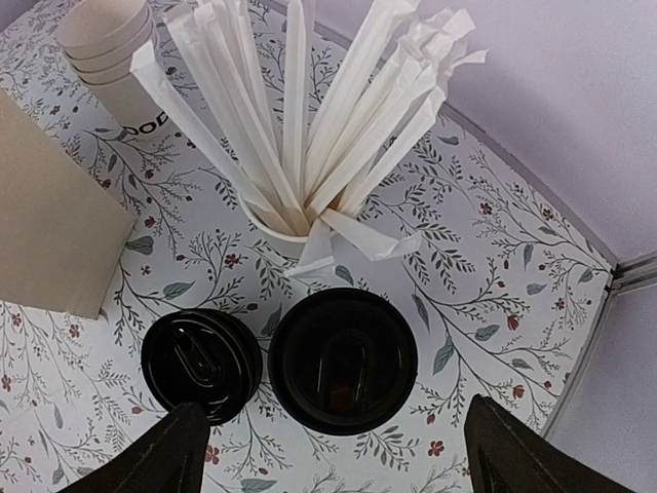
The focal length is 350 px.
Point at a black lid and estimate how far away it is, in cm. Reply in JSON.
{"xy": [343, 351], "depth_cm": 18.6}
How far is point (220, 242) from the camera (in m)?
0.32
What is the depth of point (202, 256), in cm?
31.5
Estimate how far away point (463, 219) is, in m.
0.35
